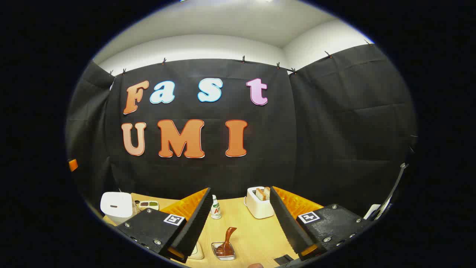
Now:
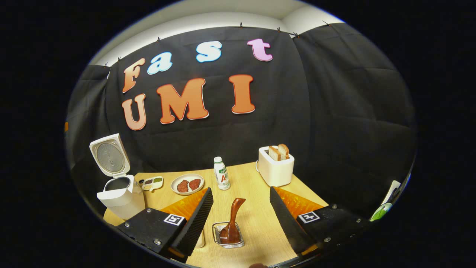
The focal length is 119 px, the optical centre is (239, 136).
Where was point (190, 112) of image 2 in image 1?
[188, 151]
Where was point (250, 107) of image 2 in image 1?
[242, 151]
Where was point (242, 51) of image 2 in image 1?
[241, 92]
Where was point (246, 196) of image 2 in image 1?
[236, 224]
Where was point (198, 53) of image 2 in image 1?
[199, 91]
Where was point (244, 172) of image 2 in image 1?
[234, 205]
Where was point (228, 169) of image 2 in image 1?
[220, 203]
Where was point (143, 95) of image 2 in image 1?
[144, 124]
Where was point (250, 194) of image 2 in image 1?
[239, 223]
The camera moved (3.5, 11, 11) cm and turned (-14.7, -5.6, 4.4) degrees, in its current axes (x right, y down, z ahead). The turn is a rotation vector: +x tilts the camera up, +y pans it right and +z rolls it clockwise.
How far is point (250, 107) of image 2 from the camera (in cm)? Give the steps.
In image 1: (242, 151)
Lens distortion: too large to triangulate
Depth ≈ 78.2 cm
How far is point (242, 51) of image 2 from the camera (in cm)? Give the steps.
In image 1: (241, 92)
Lens distortion: too large to triangulate
Depth ≈ 65.8 cm
